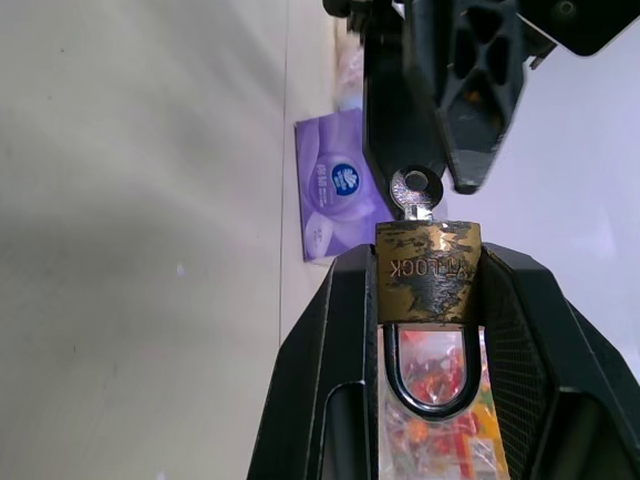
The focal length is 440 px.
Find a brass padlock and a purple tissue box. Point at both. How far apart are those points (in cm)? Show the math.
Brass padlock: at (426, 257), depth ≈ 9.2 cm
Purple tissue box: at (343, 206), depth ≈ 36.6 cm
Difference across the image ≈ 3.2 cm
Depth difference = 36.6 - 9.2 = 27.4 cm
Total distance = √(difference across the image² + depth difference²) = √(3.2² + 27.4²) = 27.6 cm
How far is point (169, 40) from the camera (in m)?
0.24
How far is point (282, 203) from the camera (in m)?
0.35
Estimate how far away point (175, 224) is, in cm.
22.4
